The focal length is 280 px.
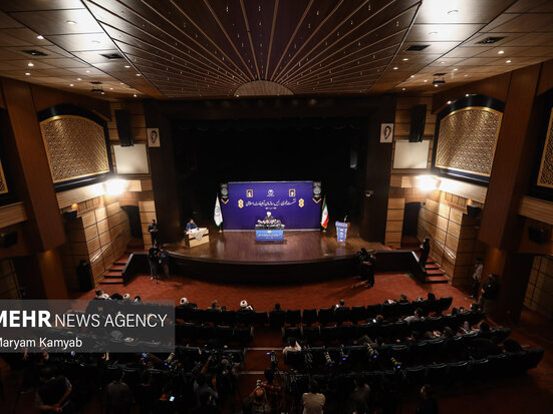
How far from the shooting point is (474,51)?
6020 mm

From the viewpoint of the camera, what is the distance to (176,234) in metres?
13.0

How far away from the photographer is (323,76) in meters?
7.77

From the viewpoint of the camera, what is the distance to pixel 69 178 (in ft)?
31.5

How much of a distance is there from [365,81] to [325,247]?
6644 mm

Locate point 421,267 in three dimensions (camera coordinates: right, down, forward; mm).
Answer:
(5625, 2354, 10960)

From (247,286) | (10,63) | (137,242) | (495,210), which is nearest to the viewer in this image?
(10,63)

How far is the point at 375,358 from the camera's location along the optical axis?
594 centimetres

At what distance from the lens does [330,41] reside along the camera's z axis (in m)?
5.03

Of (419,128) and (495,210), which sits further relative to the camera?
(419,128)

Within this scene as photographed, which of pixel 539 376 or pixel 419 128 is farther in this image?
pixel 419 128

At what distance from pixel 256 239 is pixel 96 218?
6774mm

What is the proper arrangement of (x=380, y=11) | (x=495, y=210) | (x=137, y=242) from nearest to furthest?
(x=380, y=11) < (x=495, y=210) < (x=137, y=242)

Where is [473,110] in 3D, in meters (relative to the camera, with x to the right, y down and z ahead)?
(6.61, -3.24, 9.51)

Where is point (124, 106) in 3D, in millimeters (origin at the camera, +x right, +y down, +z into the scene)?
(-6625, -4376, 11953)

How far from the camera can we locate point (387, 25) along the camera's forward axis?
14.6ft

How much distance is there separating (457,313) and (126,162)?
13566mm

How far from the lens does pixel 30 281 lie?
836cm

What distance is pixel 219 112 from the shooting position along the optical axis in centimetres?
1195

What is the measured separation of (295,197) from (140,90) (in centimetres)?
830

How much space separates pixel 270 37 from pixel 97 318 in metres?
8.00

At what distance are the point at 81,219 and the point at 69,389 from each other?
290 inches

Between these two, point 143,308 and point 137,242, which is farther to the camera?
point 137,242
